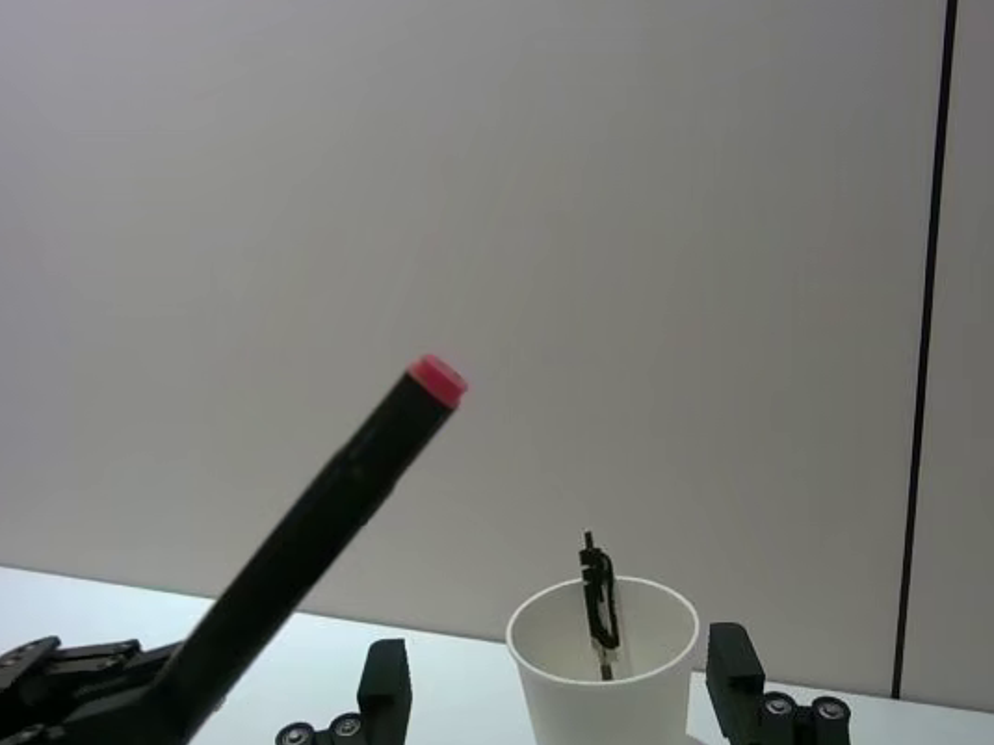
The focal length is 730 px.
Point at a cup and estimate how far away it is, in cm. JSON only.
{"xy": [608, 706], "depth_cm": 29.9}
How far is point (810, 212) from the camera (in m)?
0.354
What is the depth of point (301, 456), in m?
0.533
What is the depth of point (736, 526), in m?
0.432
